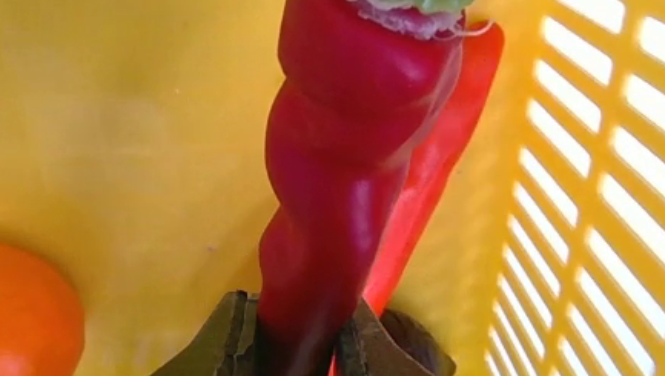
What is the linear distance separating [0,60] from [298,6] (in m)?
0.173

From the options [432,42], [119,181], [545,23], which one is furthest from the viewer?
[119,181]

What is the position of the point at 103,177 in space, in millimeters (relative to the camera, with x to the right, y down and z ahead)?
(-86, -3, 243)

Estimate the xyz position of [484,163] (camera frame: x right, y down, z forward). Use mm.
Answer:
(56, -8, 250)

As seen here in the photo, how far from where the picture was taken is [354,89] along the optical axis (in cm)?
8.8

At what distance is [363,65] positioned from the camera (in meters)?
0.085

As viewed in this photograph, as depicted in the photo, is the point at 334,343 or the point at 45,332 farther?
the point at 45,332

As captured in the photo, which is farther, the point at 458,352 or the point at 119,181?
the point at 458,352

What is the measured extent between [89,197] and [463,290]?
15.6cm

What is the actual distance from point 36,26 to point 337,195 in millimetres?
162

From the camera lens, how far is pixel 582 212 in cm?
20.3

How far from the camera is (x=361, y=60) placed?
8.5cm

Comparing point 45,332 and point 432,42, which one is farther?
point 45,332

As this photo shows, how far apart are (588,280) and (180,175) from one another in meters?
0.145

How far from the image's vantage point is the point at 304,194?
0.332 feet

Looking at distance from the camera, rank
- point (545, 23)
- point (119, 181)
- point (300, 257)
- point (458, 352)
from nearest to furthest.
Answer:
point (300, 257) → point (545, 23) → point (119, 181) → point (458, 352)

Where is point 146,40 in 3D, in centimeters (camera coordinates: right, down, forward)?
(-6.3, -4.9, 22.2)

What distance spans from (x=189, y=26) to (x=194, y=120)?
0.033 metres

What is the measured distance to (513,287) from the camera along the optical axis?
0.260 meters

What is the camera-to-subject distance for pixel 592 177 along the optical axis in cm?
19.7

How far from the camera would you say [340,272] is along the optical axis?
0.357 feet

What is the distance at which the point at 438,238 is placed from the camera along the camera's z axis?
10.45 inches

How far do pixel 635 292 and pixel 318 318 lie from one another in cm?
10.7
